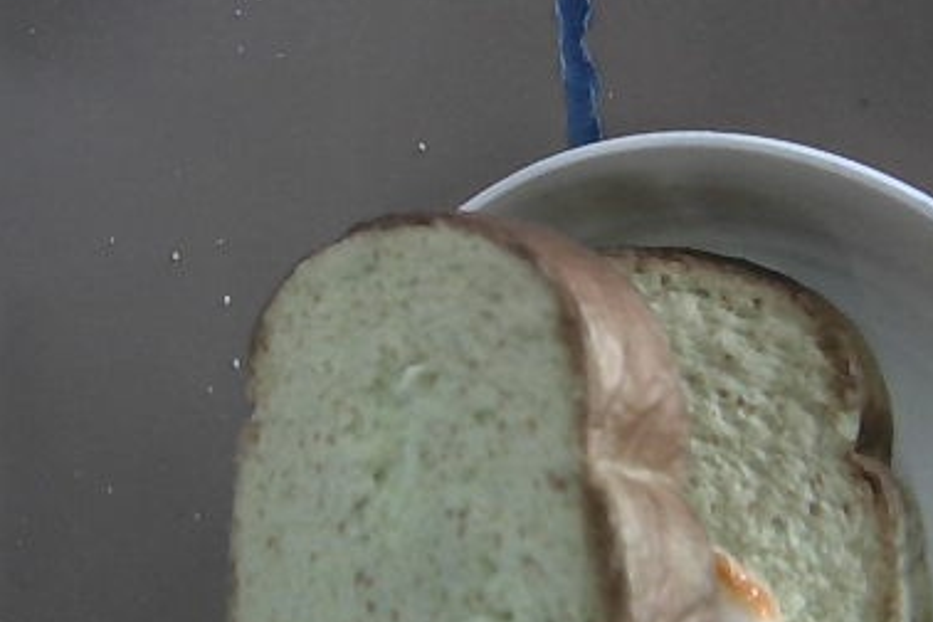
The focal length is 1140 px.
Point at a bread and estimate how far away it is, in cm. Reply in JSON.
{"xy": [796, 489], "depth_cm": 20.3}
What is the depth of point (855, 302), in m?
0.217
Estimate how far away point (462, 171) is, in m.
0.288
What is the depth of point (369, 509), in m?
0.150
